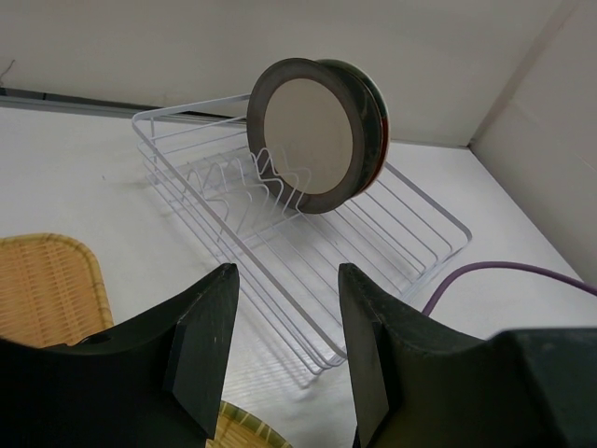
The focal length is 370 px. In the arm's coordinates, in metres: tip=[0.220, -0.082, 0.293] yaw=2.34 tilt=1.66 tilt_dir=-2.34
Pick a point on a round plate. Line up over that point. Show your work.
Round plate: pixel (303, 114)
Going straight down, the gripper lands at: (206, 447)
Error right in the picture ≈ 0.050 m
Error up in the picture ≈ 0.378 m
Picture right, in the arm's axes = (cos(yaw), sin(yaw)) = (cos(2.34), sin(2.34)) = (-0.696, 0.718)
Picture up, in the arm's axes = (-sin(yaw), cos(yaw)) = (-0.718, -0.696)
Move = error right × picture right + error up × picture up = 0.050 × (-0.696, 0.718) + 0.378 × (-0.718, -0.696) = (-0.306, -0.227) m
New position = tip + move = (0.220, -0.082) + (-0.306, -0.227) = (-0.086, -0.309) m
Distance to move = √((-0.306)² + (-0.227)²) = 0.381 m
Lined up before the move (within 0.02 m)? 0.381 ≥ 0.02, so no
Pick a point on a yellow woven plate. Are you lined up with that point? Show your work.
Yellow woven plate: pixel (52, 293)
Going straight down, the gripper lands at: (206, 447)
Error right in the picture ≈ -0.188 m
Error up in the picture ≈ 0.128 m
Picture right, in the arm's axes = (cos(yaw), sin(yaw)) = (cos(2.34), sin(2.34)) = (-0.696, 0.718)
Picture up, in the arm's axes = (-sin(yaw), cos(yaw)) = (-0.718, -0.696)
Move = error right × picture right + error up × picture up = -0.188 × (-0.696, 0.718) + 0.128 × (-0.718, -0.696) = (0.039, -0.224) m
New position = tip + move = (0.220, -0.082) + (0.039, -0.224) = (0.259, -0.306) m
Distance to move = √(0.039² + (-0.224)²) = 0.227 m
Lined up (within 0.02 m)? 0.227 ≥ 0.02, so no
